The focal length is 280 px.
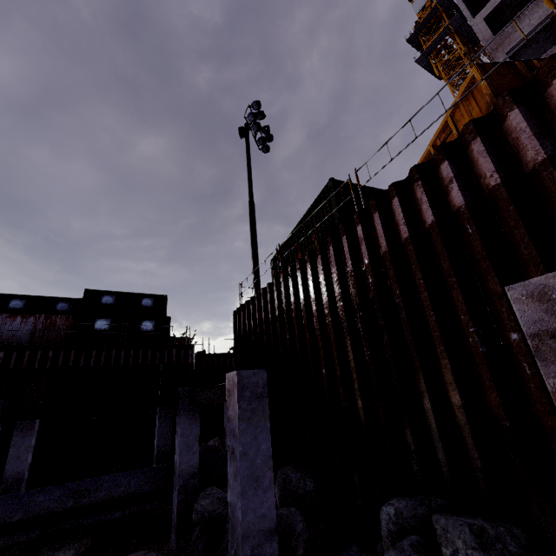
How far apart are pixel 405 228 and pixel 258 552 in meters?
5.83

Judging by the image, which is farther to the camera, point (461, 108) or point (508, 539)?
point (461, 108)

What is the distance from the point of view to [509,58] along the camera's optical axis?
725 inches

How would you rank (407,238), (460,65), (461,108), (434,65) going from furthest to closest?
(434,65) > (460,65) > (461,108) > (407,238)

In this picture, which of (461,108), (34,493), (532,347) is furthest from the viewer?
(34,493)

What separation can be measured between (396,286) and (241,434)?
3.82 meters

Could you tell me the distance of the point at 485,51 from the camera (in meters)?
47.8

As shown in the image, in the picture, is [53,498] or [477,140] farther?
[53,498]

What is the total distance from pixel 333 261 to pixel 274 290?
332 centimetres

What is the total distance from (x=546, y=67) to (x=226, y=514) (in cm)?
1046

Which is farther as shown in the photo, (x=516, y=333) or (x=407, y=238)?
(x=407, y=238)

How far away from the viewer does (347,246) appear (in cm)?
648

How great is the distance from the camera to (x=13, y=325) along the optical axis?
1692cm

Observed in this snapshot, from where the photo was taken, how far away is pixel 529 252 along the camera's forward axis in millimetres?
3506

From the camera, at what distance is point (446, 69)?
3403 centimetres

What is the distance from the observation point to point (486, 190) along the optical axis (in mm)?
4113

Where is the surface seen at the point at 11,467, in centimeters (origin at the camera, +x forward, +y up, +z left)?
(1000, -683, 958)

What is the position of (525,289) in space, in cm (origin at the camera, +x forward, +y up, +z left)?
(156, -7, -139)

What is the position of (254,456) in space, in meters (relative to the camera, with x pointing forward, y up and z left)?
(4.72, -3.03, 0.41)

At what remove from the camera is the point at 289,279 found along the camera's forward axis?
28.2 feet

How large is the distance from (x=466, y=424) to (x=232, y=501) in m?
3.89

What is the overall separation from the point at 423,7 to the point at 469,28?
31.0 feet

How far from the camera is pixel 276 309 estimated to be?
9.10 meters
